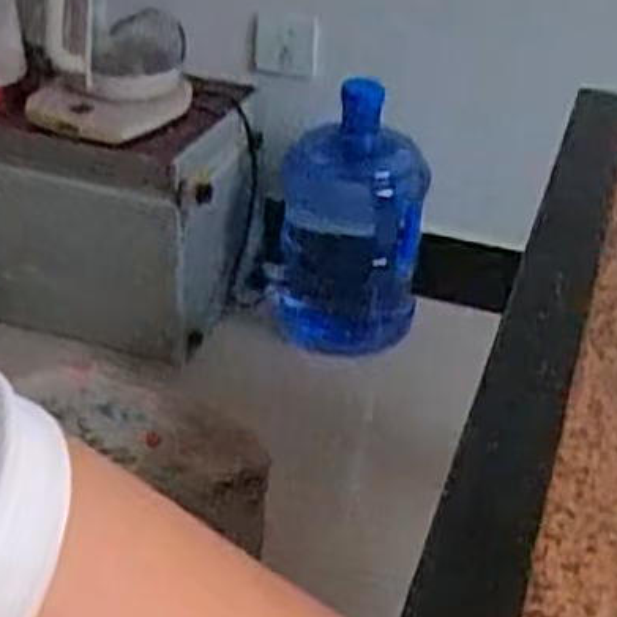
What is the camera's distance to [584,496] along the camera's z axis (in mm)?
558

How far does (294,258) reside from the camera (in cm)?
179.1

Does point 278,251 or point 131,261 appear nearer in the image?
point 131,261

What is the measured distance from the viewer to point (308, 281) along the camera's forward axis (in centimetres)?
178.6

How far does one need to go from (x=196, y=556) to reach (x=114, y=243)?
4.267ft

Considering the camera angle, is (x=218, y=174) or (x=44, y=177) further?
(x=218, y=174)

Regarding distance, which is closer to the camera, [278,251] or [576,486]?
[576,486]

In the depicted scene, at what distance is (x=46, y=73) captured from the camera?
1575mm

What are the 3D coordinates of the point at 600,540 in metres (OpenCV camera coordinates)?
(0.145, 0.115, 0.532)

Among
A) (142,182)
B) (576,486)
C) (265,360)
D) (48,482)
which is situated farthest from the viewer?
(265,360)

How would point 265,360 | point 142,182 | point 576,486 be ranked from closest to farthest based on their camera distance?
point 576,486 < point 142,182 < point 265,360

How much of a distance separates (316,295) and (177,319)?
0.247 metres

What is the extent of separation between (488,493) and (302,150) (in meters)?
1.114

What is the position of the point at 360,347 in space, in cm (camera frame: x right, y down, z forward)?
(7.9, 6.0, 166.1)

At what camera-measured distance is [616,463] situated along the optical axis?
589 millimetres

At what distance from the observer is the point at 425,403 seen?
72.29 inches

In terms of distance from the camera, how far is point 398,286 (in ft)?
5.482

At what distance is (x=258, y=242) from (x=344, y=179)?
25.1 centimetres

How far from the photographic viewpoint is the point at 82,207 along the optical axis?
1.526 meters

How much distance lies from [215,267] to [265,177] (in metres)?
0.268

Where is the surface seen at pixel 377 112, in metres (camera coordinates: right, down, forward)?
(0.097, -0.271, 1.546)

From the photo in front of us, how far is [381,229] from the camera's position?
1622 millimetres

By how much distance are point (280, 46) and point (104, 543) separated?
1.417m
